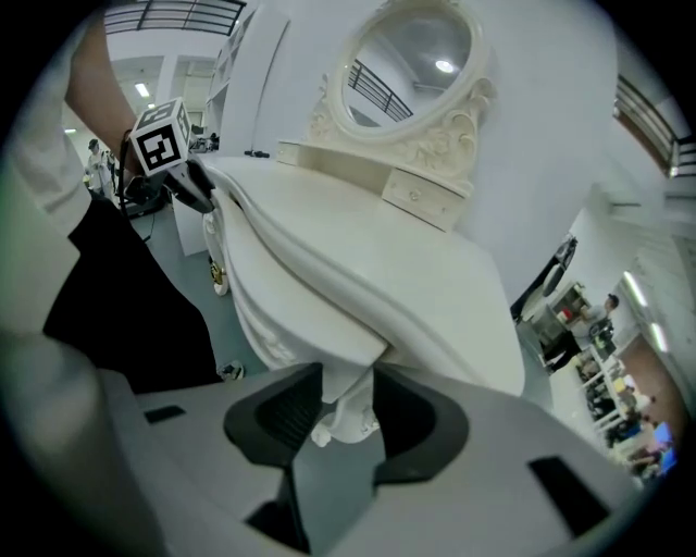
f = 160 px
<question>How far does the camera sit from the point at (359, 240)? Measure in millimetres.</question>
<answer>135 mm.</answer>
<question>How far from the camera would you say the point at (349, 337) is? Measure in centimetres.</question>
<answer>10.5 cm.</answer>
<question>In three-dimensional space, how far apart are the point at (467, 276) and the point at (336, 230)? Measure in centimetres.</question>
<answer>14.3 cm.</answer>
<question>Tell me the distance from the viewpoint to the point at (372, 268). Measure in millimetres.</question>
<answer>107 mm.</answer>
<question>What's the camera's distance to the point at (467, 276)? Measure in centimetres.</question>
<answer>15.3 cm.</answer>
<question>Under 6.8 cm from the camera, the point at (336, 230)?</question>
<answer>No.</answer>
